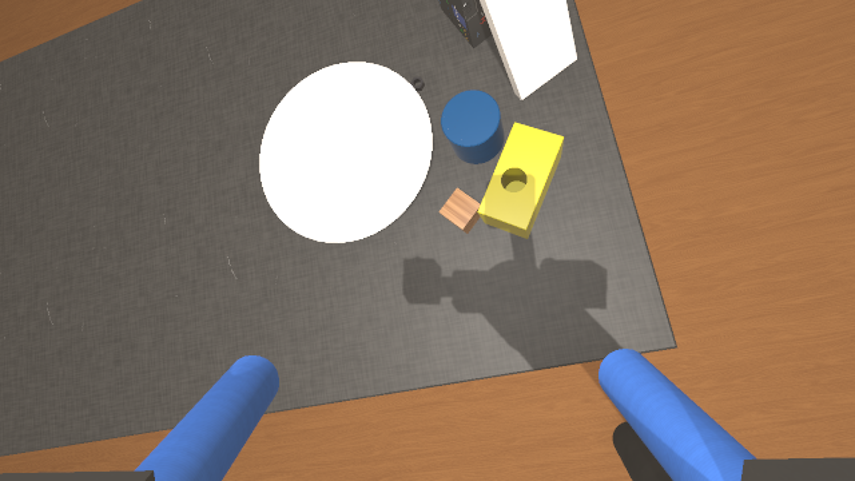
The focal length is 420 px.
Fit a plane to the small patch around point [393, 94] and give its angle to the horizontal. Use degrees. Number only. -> 23
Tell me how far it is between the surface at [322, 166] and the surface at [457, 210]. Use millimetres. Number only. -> 170
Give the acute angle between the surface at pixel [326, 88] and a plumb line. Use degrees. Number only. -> 67
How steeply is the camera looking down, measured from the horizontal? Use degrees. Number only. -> 73
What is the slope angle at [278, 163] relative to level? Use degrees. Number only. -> 23
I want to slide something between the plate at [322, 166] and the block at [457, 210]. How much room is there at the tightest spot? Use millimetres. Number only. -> 33
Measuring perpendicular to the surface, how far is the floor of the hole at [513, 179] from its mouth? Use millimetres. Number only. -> 43
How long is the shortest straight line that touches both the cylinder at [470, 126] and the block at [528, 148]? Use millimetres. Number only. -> 13
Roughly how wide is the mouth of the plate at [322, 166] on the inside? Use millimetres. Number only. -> 196
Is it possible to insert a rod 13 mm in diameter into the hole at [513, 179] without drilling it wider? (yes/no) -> yes
